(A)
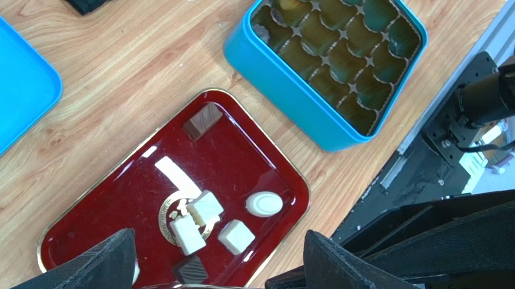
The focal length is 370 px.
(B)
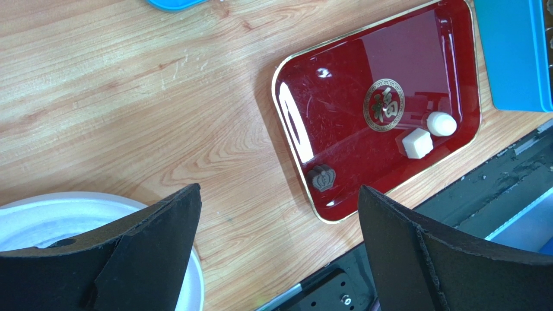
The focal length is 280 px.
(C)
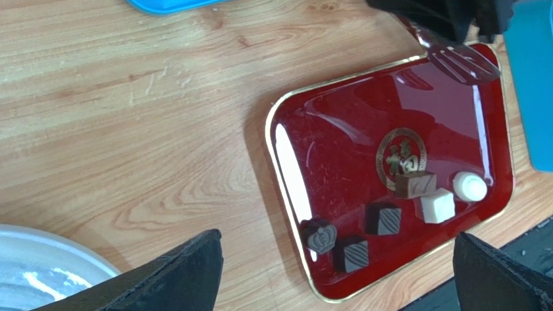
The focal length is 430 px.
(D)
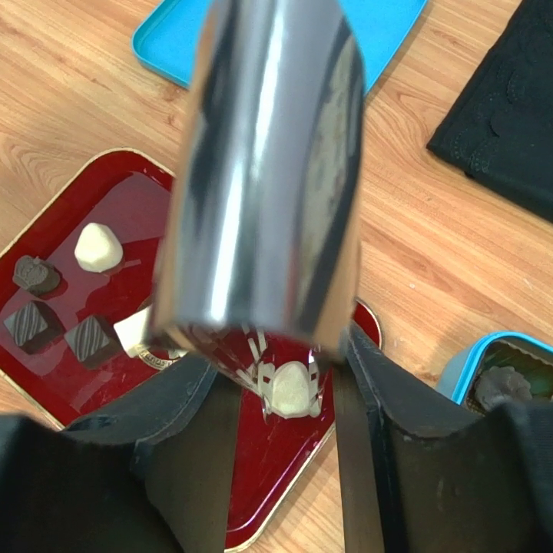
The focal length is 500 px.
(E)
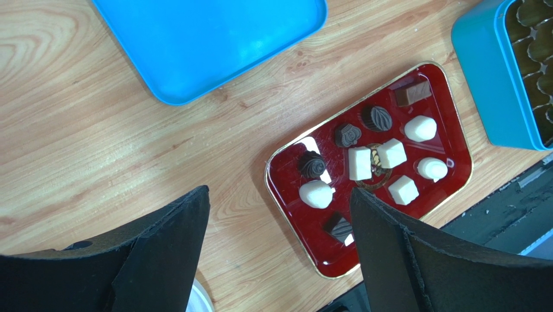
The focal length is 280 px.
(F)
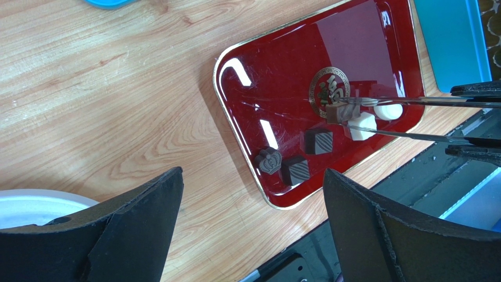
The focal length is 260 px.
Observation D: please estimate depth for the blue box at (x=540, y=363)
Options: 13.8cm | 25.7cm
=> 25.7cm
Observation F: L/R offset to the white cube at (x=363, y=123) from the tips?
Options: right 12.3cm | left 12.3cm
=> right 12.3cm
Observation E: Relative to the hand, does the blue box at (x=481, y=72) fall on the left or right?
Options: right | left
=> right
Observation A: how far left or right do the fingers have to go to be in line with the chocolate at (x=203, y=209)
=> left 1.7cm
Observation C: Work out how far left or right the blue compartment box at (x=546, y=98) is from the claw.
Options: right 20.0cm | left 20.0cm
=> right 20.0cm
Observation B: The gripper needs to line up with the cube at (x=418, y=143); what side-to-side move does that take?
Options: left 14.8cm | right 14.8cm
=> right 14.8cm
